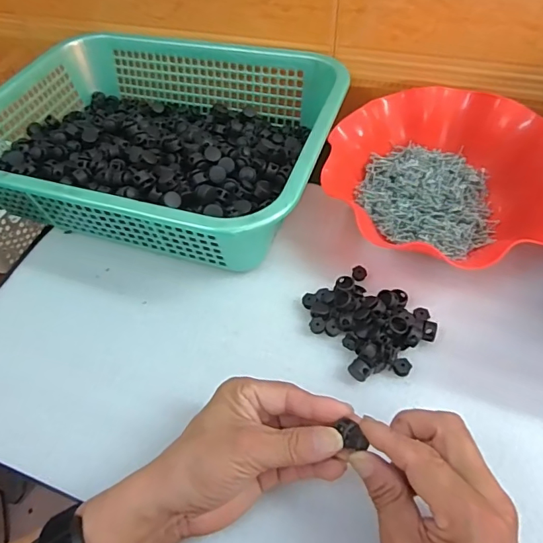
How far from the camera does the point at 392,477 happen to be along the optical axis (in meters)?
0.288

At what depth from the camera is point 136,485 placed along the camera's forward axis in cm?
29.8

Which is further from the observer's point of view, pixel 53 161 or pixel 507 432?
pixel 53 161

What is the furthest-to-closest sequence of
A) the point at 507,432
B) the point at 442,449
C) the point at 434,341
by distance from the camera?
the point at 434,341, the point at 507,432, the point at 442,449

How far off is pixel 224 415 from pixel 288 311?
0.144m

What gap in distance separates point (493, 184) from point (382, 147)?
0.401ft

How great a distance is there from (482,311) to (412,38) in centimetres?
29.9

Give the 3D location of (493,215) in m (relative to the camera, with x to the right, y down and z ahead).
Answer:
(0.223, -0.058, 0.482)

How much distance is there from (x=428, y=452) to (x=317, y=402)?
0.074 m

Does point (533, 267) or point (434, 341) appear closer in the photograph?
point (434, 341)

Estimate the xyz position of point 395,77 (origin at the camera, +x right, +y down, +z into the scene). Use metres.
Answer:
(0.142, -0.229, 0.541)

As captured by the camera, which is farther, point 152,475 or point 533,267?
point 533,267

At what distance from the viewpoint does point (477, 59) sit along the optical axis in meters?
0.496

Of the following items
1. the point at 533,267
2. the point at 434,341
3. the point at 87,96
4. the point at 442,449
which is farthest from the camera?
the point at 87,96

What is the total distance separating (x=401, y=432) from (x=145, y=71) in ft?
1.859

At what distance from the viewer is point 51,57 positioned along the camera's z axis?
1.887ft

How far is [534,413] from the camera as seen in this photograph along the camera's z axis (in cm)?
37.5

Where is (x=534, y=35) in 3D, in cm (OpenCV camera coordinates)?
(25.9, -23.7, 46.6)

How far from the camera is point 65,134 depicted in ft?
1.590

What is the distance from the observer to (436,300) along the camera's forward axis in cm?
44.2

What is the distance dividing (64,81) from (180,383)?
0.452 metres

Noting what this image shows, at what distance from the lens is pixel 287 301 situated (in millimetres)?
445

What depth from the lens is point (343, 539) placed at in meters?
0.328
